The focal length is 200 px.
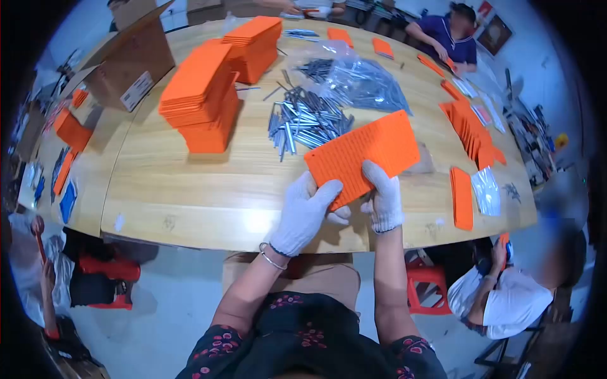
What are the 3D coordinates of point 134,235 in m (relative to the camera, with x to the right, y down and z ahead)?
(-0.447, 0.091, 0.364)

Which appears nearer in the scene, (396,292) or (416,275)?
(396,292)

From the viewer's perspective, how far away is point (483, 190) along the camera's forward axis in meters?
0.516

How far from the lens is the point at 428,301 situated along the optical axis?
99.2cm

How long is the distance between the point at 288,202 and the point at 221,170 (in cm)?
22.5

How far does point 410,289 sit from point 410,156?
1.000 m

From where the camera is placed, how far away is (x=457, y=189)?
488 millimetres

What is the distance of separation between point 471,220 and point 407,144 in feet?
1.423

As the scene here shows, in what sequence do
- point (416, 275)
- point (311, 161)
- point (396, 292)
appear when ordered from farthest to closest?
point (416, 275) > point (396, 292) > point (311, 161)

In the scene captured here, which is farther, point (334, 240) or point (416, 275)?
point (416, 275)

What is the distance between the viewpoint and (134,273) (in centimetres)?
85.6

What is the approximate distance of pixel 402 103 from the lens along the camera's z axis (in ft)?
1.824

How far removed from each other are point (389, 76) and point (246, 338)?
85.7 centimetres

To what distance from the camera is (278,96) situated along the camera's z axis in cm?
51.2

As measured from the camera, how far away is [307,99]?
0.517 metres

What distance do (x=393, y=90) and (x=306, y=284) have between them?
0.688m

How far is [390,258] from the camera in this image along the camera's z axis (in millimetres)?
329

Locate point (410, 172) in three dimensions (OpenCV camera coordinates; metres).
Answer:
(0.306, -0.079, 0.499)

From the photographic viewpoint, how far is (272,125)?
0.477 m

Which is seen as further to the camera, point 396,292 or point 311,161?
point 396,292

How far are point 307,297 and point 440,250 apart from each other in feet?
2.650

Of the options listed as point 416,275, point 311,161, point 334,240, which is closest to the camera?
point 311,161

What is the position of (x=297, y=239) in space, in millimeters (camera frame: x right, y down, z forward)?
(-9, 55, 269)
